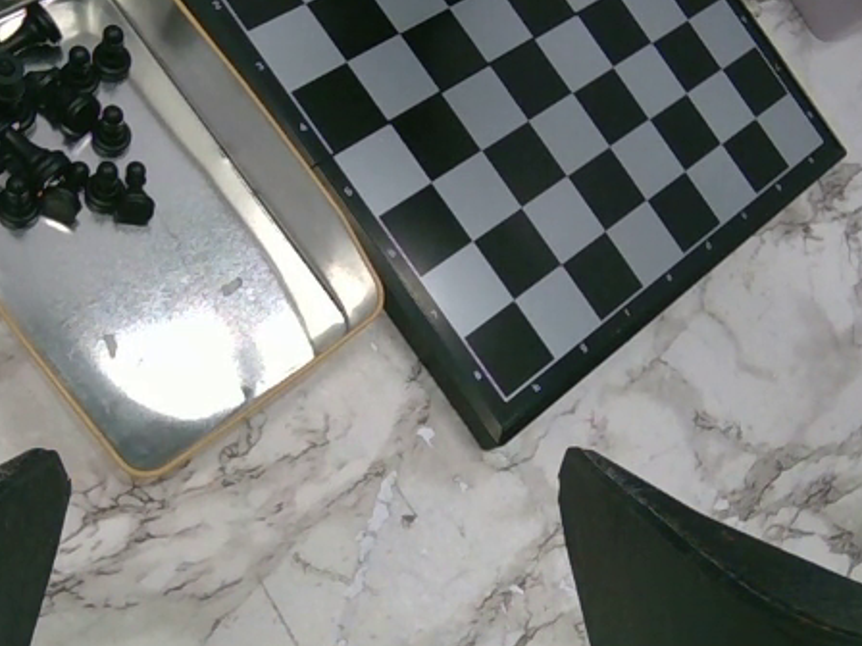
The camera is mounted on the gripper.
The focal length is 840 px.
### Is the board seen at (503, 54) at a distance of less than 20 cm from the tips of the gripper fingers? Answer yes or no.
No.

